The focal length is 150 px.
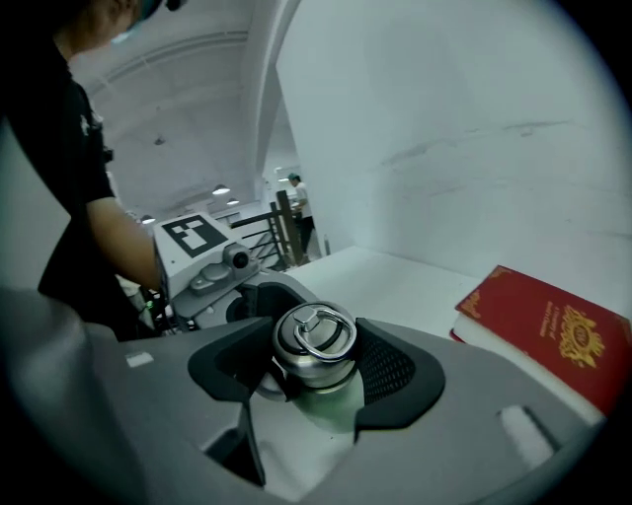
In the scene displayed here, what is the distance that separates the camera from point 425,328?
7.09 inches

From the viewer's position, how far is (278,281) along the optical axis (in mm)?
162

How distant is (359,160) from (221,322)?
53.2 centimetres

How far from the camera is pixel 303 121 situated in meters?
0.646

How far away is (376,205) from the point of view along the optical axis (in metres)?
0.449

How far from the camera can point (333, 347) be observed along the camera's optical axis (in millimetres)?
74

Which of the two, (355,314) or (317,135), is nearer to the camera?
(355,314)

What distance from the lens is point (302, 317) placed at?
9.7 cm

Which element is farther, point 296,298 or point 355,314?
point 355,314

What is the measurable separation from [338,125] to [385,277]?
0.541 metres

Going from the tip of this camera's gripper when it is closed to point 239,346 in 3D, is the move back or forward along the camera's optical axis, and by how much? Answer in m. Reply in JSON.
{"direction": "back", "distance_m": 0.046}

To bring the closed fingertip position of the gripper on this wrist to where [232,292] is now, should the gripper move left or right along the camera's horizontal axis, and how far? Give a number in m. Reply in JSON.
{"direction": "left", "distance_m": 0.075}

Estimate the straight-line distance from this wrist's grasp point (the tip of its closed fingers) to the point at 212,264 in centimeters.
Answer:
10.5

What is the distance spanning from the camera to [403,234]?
39.0 centimetres

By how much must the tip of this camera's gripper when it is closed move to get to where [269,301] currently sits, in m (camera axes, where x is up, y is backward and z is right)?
(-0.006, -0.050, -0.046)

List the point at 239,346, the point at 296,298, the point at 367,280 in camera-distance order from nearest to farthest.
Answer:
the point at 239,346, the point at 296,298, the point at 367,280

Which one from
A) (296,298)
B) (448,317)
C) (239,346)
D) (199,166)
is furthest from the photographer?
(199,166)

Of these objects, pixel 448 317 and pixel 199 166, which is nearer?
pixel 448 317

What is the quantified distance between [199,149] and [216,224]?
401.4 cm

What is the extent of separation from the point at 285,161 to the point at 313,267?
4.373 metres

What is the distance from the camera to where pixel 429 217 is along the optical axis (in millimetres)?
304

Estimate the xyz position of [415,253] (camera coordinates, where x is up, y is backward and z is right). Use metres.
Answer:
(-0.016, -0.371, 0.272)

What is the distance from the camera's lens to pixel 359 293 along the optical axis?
0.315m

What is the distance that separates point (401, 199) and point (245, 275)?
1.322ft

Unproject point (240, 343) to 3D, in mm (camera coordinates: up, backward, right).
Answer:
(-47, -61, -38)

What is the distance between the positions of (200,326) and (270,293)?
0.251 feet

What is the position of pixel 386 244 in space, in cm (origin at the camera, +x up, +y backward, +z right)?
(1.3, -46.2, 22.8)
